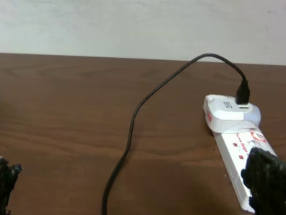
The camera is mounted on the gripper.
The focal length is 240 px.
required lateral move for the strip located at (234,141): right
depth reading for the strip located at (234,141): 31 cm
